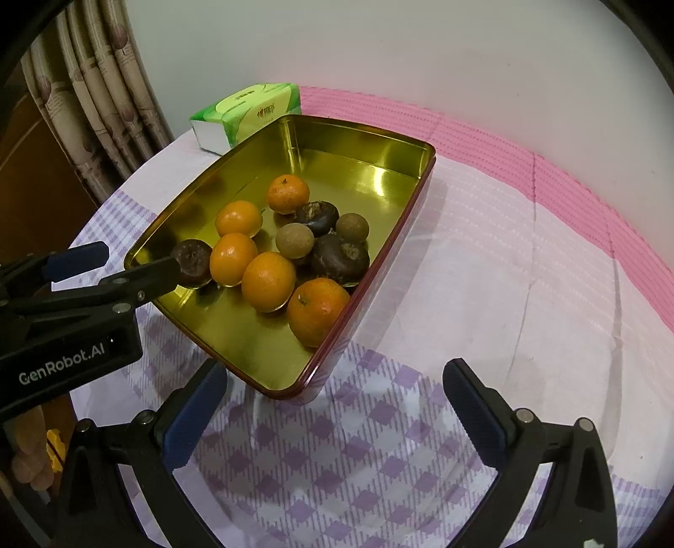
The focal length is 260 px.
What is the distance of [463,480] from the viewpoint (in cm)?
11.5

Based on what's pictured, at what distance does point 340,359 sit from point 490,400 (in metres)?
0.105

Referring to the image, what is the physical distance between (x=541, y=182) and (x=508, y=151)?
6.9 centimetres

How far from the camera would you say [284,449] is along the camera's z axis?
0.135 meters

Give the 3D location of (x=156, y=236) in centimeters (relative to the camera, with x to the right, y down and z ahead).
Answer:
(-15.2, -4.2, 18.0)

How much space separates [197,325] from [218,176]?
0.458ft

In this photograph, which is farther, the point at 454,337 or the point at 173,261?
the point at 454,337

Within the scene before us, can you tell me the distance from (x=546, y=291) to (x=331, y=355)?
0.653ft

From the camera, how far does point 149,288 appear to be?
0.322 ft

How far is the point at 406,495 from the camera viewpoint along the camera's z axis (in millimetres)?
114

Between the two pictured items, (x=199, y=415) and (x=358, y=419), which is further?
(x=358, y=419)

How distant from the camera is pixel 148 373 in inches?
6.31

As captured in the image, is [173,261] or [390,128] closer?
[173,261]

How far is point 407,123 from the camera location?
31.0cm

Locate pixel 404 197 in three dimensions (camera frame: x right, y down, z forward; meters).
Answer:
(0.065, -0.084, 0.230)

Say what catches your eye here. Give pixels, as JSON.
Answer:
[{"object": "pink band", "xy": [568, 177]}]

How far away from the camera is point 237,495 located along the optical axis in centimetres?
11.7

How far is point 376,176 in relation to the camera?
0.246m
